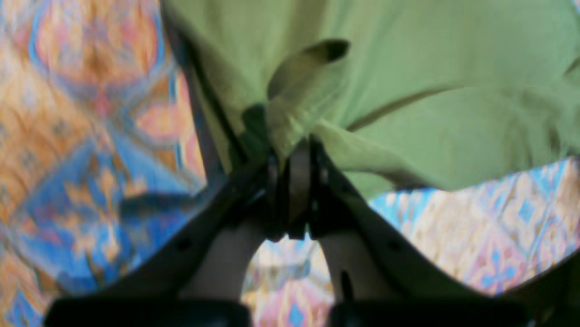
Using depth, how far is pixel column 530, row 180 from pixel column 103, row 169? 16.5 inches.
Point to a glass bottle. I don't see the glass bottle anywhere in the frame.
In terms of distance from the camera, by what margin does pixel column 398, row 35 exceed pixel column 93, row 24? 2.0 inches.
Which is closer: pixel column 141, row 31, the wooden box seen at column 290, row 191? I don't see any wooden box in this image.
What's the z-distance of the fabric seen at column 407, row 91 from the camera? 9.0 inches.
